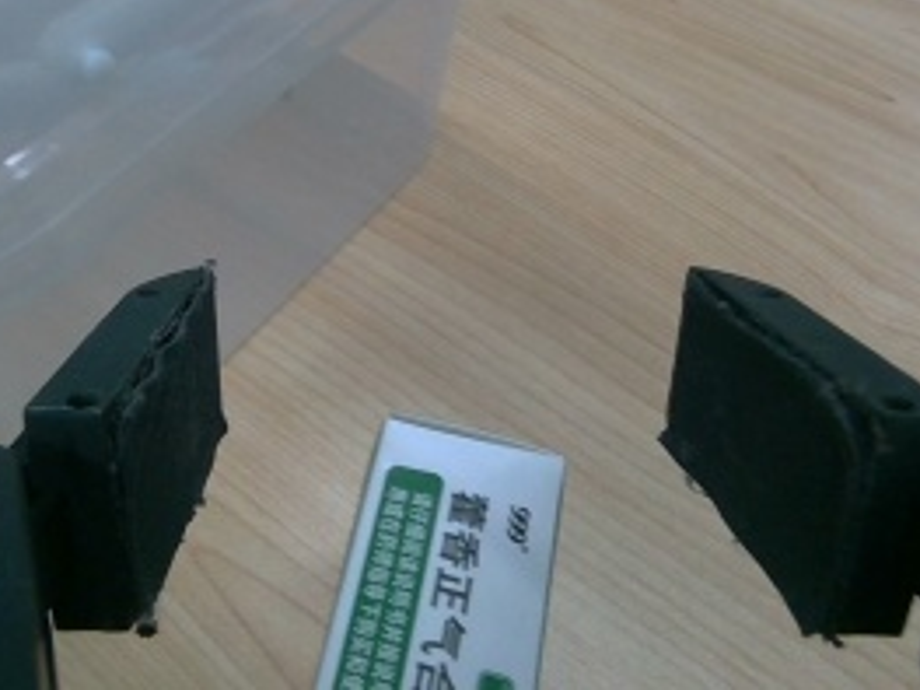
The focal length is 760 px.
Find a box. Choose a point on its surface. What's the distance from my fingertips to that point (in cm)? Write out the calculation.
Where the fingertips would meet: pixel (439, 314), depth ≈ 11.2 cm
Box: pixel (446, 586), depth ≈ 10.1 cm
Ahead = object depth - fingertip depth = 10.1 - 11.2 = -1.1 cm
Right of the fingertips ≈ 0.0 cm
Down from the fingertips ≈ 3.6 cm
Total distance = √(ahead² + right² + down²) = √((-1.1)² + 0.0² + 3.6²) = 3.8 cm
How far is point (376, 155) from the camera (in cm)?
22.8
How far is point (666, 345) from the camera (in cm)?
22.8
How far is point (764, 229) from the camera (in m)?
0.254
